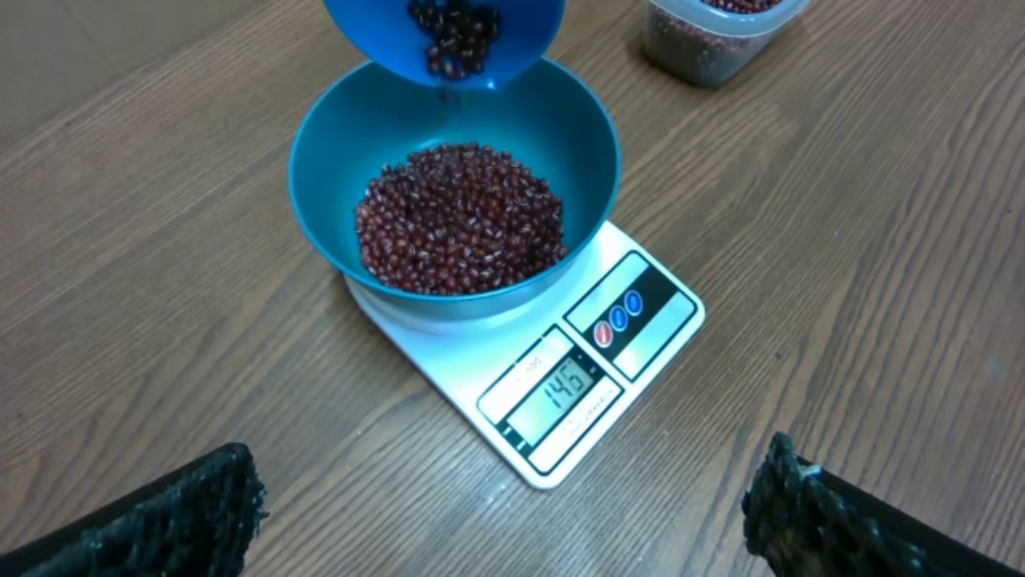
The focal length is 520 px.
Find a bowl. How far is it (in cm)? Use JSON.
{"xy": [381, 117], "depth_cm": 31.4}
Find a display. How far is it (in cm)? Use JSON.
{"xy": [567, 382], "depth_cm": 29.8}
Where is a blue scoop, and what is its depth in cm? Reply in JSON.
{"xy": [529, 31], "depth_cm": 21.0}
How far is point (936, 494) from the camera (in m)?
0.287
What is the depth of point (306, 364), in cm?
31.9
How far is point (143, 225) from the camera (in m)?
0.367
